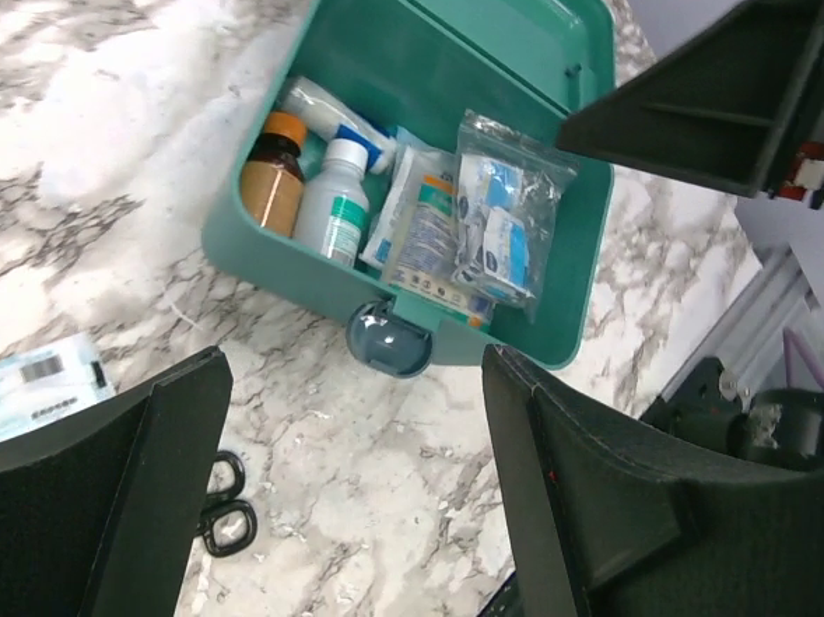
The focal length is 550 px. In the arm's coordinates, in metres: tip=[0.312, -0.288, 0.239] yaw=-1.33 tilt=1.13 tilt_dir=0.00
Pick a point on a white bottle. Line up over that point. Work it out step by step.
White bottle: pixel (335, 207)
Where the gripper would land: (209, 379)
Gap right in the image ≈ 0.062 m
Gap up in the image ≈ 0.106 m
Image right, in the arm's axes = (cos(yaw), sin(yaw)) = (cos(-1.33), sin(-1.33)) = (0.238, -0.971)
Image up, in the arm's axes = (-sin(yaw), cos(yaw)) = (0.971, 0.238)
Move = gap right * image right + gap up * image up = 0.062 * (0.238, -0.971) + 0.106 * (0.971, 0.238) = (0.118, -0.035) m
Goal = tip + move = (0.312, -0.288) + (0.118, -0.035) = (0.430, -0.323) m
Length of the move = sqrt(0.118^2 + (-0.035)^2) = 0.123 m
Already lined up (within 0.02 m)? 0.123 >= 0.02, so no
